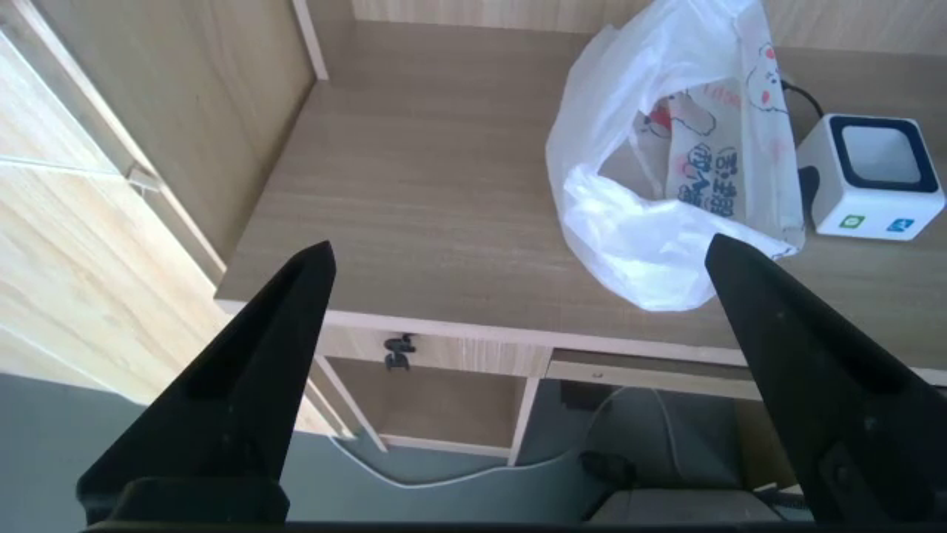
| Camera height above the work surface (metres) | 0.384 |
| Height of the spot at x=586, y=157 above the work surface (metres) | 0.143 |
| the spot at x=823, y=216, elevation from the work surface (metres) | 0.021 |
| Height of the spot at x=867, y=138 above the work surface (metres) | 0.063 |
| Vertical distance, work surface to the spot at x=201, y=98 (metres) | 0.105 |
